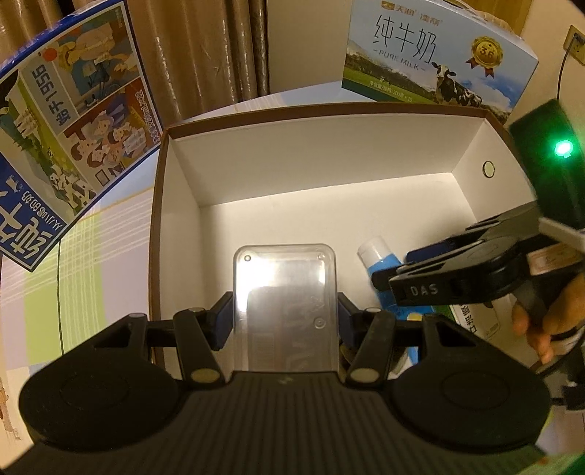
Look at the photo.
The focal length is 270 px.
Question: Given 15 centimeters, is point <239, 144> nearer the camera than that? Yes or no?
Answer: no

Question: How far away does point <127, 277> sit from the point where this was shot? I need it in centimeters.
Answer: 25.5

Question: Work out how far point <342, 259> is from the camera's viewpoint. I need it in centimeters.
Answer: 26.9

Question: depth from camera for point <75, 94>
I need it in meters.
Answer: 0.191

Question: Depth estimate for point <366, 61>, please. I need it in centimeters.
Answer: 35.3

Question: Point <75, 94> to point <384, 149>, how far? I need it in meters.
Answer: 0.334

